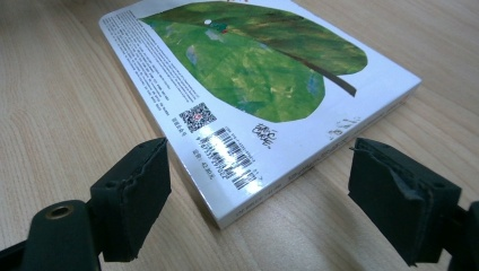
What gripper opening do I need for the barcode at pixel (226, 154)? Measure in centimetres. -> About 1.5 cm.
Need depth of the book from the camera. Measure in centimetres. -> About 13.2 cm.
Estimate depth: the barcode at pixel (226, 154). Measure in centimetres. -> About 11.2 cm.
